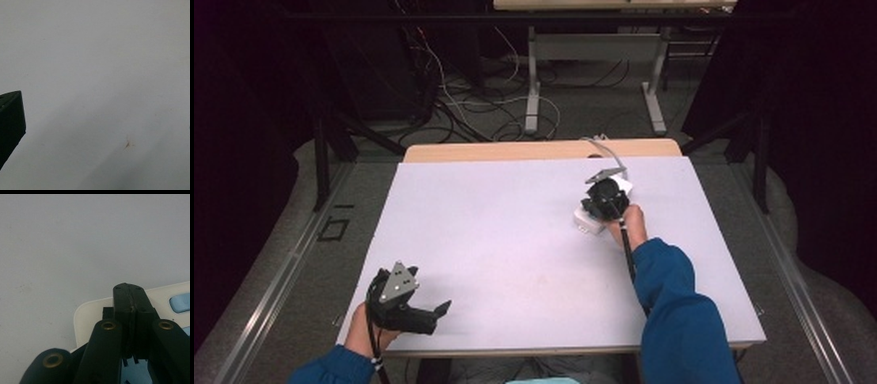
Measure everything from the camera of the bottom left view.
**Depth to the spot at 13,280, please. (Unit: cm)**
About 15.8 centimetres

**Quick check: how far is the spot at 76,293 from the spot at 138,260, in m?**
About 0.067 metres

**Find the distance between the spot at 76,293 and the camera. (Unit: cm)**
About 15.0 centimetres

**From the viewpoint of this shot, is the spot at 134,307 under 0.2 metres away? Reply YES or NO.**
YES

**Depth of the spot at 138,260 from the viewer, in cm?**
About 16.3 centimetres

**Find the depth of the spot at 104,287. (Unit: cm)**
About 15.1 centimetres

